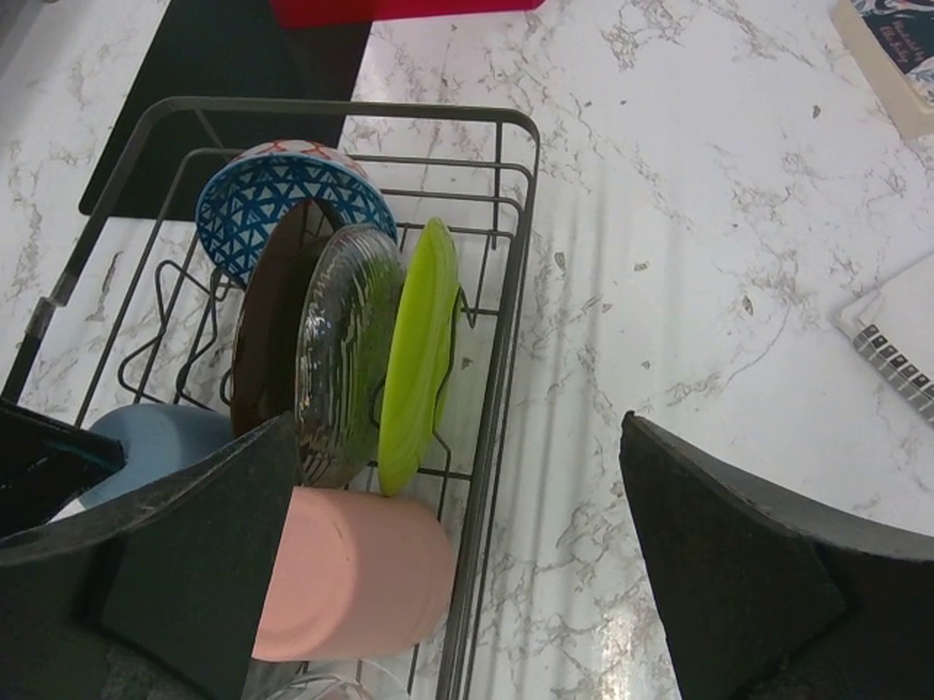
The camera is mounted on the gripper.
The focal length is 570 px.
If the spiral notebook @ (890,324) is ranked as more distant from the camera than the pink cup, is that ranking wrong or correct?
correct
If someone said the camera shows the spiral notebook on the gripper's right, would you agree or disagree?
agree
After a 180-degree roll of the camera about its lens axis, is the spiral notebook pictured to the left or right of the pink cup?
left
